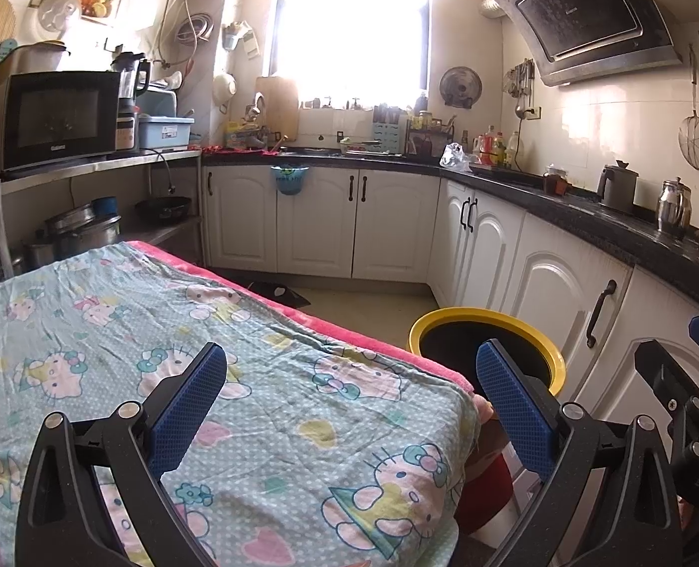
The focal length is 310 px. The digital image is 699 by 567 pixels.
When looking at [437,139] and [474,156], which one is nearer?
[474,156]

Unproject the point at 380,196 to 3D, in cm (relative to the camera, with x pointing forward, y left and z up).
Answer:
(149.3, -15.8, 43.7)

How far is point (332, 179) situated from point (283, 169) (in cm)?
25.8

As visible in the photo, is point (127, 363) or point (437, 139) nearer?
point (127, 363)

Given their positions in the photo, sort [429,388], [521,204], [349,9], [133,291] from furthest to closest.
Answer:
[349,9] → [521,204] → [133,291] → [429,388]

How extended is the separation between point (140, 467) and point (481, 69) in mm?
2391

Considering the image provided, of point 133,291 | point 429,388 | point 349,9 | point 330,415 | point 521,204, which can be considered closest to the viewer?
point 330,415

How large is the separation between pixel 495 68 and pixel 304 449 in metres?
2.393

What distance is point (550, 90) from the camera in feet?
3.726

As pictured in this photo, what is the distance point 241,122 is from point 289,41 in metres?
0.730

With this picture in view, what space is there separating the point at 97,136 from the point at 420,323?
0.979 metres

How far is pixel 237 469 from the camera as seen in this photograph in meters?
0.197

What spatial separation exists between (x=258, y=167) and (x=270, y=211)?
0.239 m

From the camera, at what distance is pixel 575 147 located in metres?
1.041

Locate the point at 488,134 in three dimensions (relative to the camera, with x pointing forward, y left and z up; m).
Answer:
(1.459, -0.791, 0.830)

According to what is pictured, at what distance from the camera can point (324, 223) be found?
1.562 meters

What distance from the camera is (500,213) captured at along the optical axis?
0.834 metres

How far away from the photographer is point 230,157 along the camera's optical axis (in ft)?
4.634

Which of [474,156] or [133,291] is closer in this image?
[133,291]

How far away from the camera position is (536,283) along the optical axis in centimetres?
63.0

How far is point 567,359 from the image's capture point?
0.487 meters

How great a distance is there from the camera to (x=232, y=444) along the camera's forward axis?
219 mm

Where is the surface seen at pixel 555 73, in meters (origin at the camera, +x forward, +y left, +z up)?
(0.967, -1.002, 0.986)
